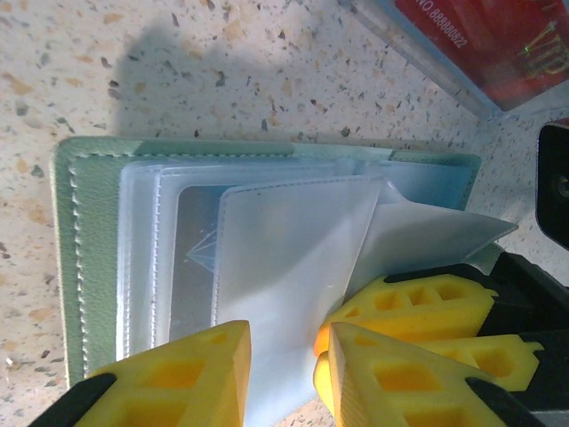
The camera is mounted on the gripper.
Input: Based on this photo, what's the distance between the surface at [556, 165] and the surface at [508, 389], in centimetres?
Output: 7 centimetres.
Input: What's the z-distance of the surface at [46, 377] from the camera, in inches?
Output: 3 inches.
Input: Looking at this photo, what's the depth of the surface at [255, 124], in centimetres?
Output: 9 centimetres.
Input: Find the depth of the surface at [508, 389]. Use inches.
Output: 4 inches.
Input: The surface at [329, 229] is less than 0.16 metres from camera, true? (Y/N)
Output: Y.
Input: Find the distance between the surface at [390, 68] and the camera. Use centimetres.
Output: 11 centimetres.
